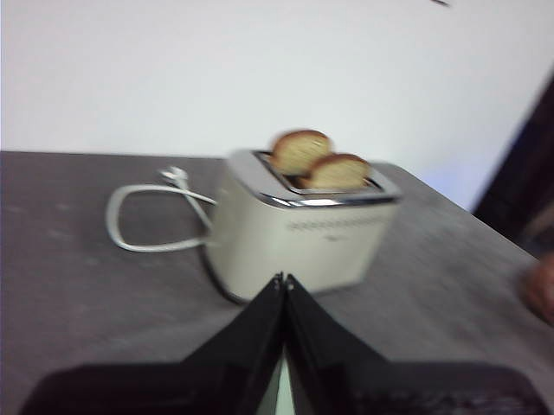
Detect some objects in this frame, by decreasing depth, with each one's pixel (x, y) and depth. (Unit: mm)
1. toasted bread slice: [293, 153], 545 mm
2. toasted bread slice: [342, 170], 502 mm
3. white toaster: [264, 226], 466 mm

